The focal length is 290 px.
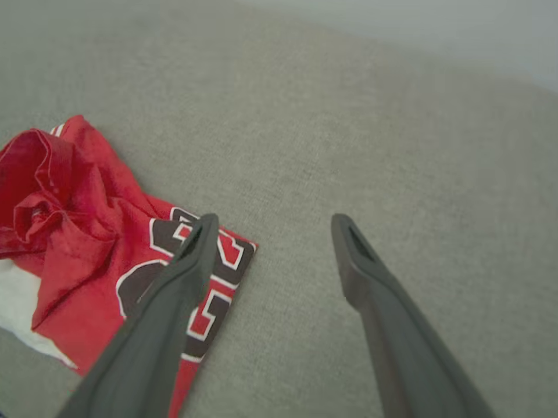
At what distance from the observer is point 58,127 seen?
9.94 inches

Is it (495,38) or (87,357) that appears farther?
(495,38)

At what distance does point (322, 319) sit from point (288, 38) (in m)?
0.32

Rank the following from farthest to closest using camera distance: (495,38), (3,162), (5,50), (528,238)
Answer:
(495,38) > (5,50) > (528,238) > (3,162)

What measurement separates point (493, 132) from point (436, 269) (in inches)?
6.20

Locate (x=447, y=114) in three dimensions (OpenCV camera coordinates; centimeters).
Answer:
(16.5, -9.4, 28.1)

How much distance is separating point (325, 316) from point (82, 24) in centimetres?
46.7

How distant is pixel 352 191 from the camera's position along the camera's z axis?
23.9cm

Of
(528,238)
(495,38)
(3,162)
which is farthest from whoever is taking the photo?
(495,38)

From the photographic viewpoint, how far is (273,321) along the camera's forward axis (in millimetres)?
202

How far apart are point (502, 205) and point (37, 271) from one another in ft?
1.23

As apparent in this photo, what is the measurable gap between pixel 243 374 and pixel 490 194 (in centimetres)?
24.1

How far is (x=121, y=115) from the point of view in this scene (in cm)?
27.9

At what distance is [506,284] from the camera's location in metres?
0.21

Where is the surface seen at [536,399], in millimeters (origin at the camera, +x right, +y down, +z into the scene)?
(169, 125, 182)

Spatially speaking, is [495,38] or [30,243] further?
[495,38]

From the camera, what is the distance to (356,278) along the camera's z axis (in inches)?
3.23

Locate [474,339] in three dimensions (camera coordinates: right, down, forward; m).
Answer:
(0.134, 0.090, 0.195)

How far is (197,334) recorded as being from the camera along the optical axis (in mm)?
188

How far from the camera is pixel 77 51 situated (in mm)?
331

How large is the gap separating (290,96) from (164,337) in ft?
0.88

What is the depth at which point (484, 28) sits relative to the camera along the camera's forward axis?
1.410ft
